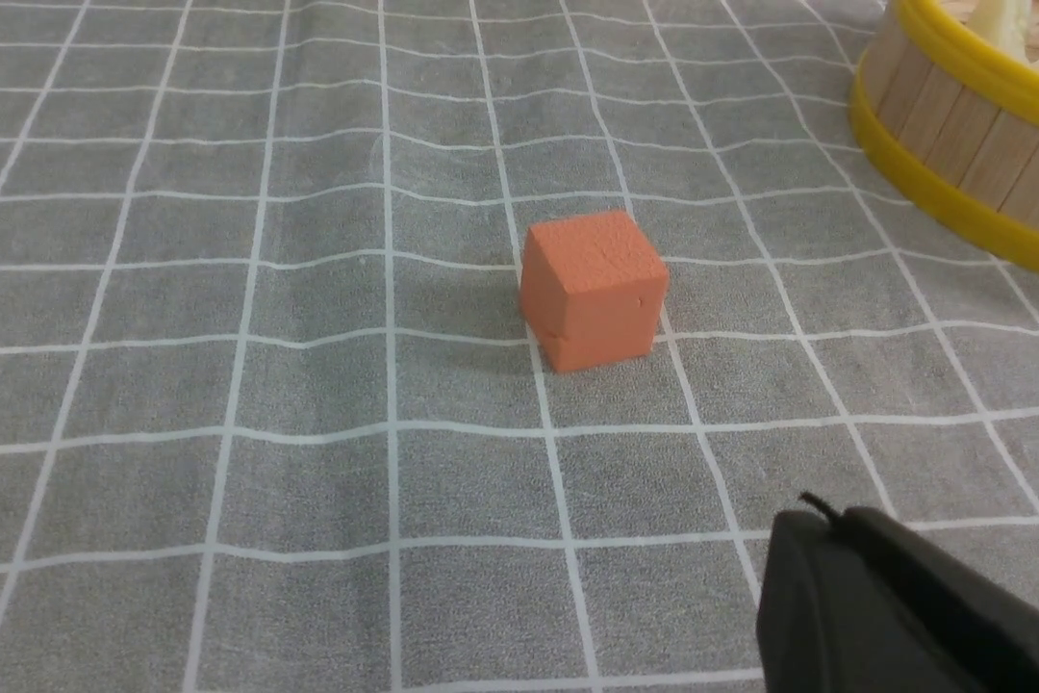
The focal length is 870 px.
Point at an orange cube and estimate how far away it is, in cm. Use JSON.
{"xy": [595, 287], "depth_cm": 26.6}
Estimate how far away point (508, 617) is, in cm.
22.6
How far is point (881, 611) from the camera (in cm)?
8.7
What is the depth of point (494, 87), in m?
0.416
